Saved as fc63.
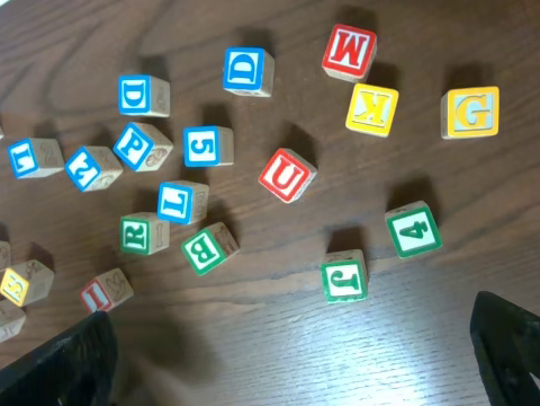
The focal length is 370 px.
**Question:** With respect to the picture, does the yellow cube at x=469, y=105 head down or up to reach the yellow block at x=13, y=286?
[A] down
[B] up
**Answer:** [A]

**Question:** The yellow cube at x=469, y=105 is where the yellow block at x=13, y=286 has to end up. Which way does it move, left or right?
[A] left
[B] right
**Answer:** [B]

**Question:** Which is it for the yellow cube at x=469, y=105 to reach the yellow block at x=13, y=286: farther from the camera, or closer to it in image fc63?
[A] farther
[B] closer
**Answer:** [A]

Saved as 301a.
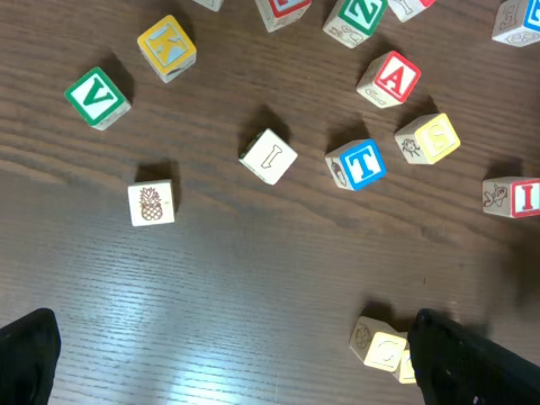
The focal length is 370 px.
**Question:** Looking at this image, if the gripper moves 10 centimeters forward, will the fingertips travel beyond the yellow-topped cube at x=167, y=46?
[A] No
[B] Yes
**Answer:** [A]

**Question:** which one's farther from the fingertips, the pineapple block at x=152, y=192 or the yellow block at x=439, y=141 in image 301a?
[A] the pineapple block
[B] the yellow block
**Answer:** [B]

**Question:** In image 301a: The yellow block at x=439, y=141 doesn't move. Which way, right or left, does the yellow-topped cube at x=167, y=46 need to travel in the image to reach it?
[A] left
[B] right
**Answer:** [B]

